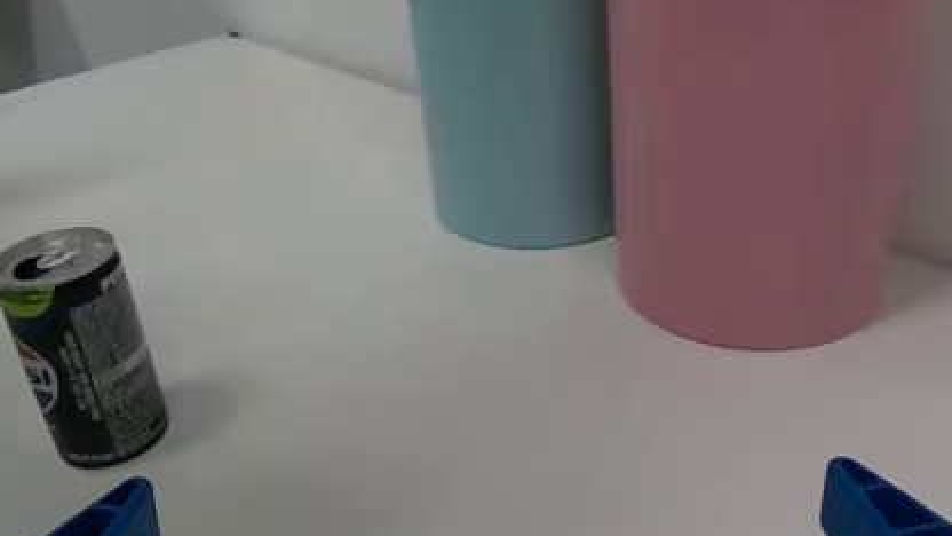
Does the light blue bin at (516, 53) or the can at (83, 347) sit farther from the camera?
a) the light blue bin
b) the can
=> a
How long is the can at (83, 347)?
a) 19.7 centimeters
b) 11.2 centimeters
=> b
